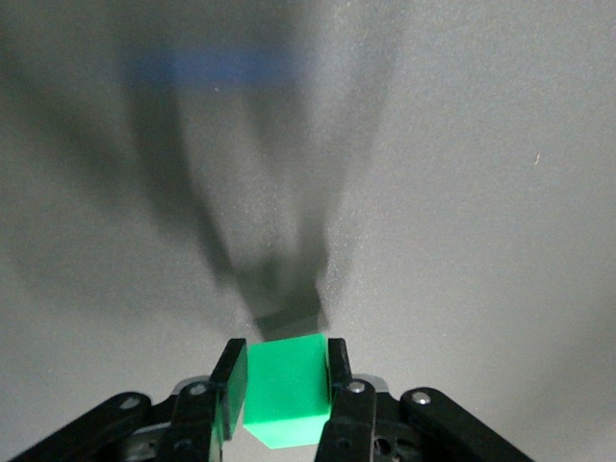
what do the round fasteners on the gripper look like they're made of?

shiny metal

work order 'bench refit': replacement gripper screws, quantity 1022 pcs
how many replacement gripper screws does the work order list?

1022 pcs

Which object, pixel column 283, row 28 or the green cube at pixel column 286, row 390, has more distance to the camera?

the green cube at pixel column 286, row 390

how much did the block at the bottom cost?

i can't tell its price from the photo.

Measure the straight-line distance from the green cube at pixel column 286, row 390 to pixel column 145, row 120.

107 millimetres

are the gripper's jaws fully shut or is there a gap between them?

partly open, with a gap

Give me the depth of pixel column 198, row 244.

152 millimetres

